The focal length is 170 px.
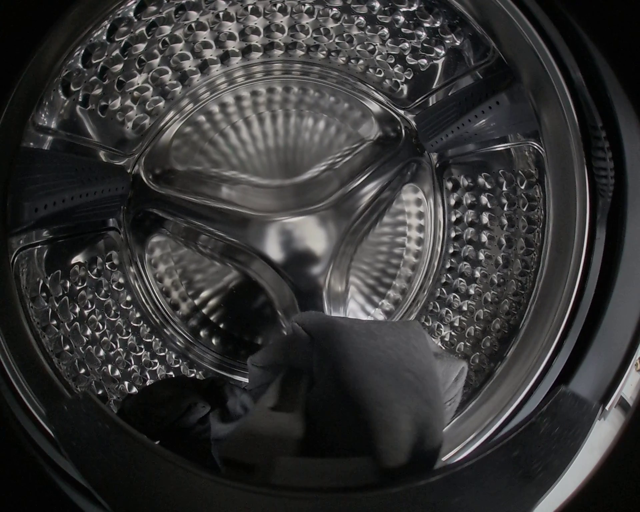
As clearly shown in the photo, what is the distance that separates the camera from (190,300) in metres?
0.221

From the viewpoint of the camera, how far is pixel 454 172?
0.651ft

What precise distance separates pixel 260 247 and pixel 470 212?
0.284 metres

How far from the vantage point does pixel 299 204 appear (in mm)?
190

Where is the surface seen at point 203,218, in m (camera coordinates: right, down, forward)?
(-0.138, -0.044, 0.179)

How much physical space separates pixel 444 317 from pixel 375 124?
30.3 cm

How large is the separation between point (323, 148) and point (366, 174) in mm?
62

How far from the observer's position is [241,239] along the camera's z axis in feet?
0.627

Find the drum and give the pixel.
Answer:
(279, 147)

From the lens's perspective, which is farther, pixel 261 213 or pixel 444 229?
pixel 444 229

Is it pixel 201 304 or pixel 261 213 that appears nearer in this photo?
pixel 261 213

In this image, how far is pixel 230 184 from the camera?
6.83 inches

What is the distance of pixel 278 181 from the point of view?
18.0cm

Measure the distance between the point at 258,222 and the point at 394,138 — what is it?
21.9cm

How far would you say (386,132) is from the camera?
0.203 metres

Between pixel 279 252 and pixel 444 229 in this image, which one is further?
pixel 444 229

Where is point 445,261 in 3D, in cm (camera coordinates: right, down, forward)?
(20.8, 1.0, 24.9)

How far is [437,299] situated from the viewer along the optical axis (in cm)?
24.9
